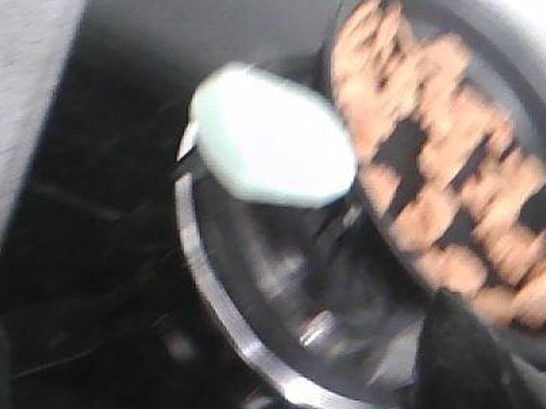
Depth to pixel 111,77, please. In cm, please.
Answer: 30.6 cm
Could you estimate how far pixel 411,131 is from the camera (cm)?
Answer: 29.3 cm
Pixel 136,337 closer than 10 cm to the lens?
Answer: no
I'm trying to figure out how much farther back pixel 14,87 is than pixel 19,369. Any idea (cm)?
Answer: 4.9 cm
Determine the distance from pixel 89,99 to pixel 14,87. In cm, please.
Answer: 3.0 cm
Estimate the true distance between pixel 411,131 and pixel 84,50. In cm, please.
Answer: 14.5 cm
